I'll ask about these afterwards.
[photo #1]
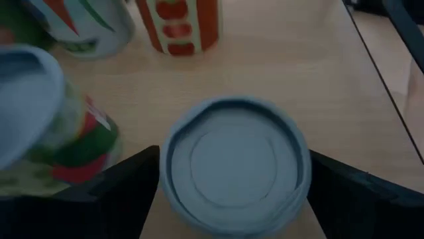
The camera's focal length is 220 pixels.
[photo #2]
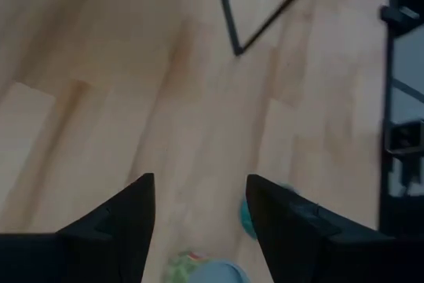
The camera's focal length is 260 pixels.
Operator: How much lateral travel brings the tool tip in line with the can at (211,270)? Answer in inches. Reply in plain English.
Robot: Maybe 0.5 inches right.
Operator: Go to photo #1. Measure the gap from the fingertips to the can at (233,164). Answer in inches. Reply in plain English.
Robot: 0.6 inches from the fingertips.
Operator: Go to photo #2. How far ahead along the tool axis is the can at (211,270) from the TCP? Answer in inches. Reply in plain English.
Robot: Roughly 2.5 inches.
